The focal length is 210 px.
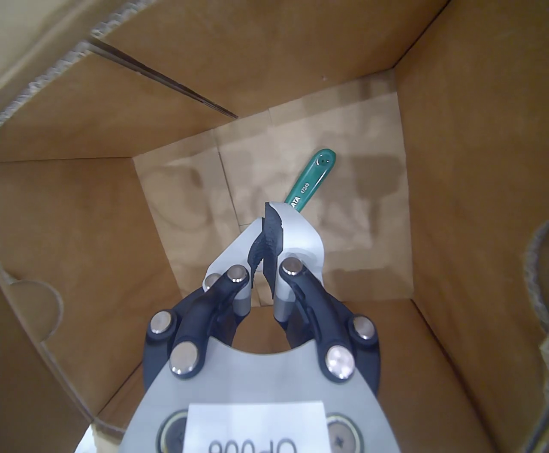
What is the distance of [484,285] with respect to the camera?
0.333 ft

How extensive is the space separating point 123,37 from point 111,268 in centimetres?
20.4

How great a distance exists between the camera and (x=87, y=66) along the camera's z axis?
0.076m

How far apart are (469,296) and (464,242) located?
3.2 cm

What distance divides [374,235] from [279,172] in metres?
0.116

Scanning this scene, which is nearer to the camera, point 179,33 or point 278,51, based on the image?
point 179,33

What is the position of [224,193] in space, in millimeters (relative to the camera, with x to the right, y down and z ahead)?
(-49, -28, 228)

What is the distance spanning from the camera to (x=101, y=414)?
0.161 metres

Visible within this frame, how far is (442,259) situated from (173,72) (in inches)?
8.25

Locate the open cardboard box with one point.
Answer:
(472, 172)

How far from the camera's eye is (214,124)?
19.9 centimetres

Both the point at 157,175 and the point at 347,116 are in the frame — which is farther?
the point at 157,175

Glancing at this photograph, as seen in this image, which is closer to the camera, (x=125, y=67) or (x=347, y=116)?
(x=125, y=67)

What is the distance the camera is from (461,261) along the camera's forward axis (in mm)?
121

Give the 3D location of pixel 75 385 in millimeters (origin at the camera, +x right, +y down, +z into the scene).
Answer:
(-161, 140, 154)

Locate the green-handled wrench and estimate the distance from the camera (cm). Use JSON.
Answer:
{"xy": [311, 177], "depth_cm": 19.3}

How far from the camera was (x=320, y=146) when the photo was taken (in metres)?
0.193

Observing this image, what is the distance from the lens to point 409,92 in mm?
146

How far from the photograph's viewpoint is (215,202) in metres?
0.234
